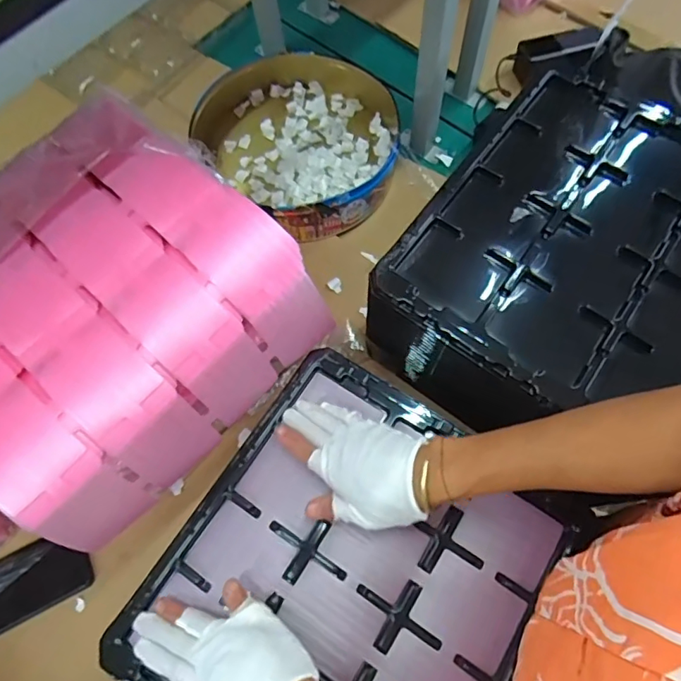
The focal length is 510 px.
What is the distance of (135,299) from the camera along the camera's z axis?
46.1 cm

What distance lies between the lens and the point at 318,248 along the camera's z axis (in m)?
0.737

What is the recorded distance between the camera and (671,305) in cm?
49.4

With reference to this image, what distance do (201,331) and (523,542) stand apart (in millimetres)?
369

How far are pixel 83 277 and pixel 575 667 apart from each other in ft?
1.570

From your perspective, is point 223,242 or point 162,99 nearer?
point 223,242

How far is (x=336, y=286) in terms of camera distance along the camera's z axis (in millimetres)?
718

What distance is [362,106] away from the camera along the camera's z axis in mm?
828

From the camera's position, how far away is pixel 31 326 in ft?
1.477

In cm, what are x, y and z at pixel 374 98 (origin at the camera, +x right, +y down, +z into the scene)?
(5.4, -38.4, 81.3)

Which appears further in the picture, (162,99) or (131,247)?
(162,99)

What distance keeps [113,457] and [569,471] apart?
36.9 cm

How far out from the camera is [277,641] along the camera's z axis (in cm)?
44.1

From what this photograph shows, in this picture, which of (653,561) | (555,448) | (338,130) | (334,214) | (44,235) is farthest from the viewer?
(338,130)

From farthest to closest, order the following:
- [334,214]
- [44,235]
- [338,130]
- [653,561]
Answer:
[338,130] > [334,214] > [44,235] > [653,561]

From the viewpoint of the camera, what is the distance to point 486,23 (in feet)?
2.579

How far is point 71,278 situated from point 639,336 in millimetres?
527

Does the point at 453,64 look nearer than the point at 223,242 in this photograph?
No

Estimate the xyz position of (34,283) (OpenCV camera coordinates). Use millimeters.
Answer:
(-278, -51, 466)

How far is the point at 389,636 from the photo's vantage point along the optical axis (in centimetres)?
48.0

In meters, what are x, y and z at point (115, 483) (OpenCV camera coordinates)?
(-0.194, 0.123, 0.443)

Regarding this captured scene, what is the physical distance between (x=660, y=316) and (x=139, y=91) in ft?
2.741

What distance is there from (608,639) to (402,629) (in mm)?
242
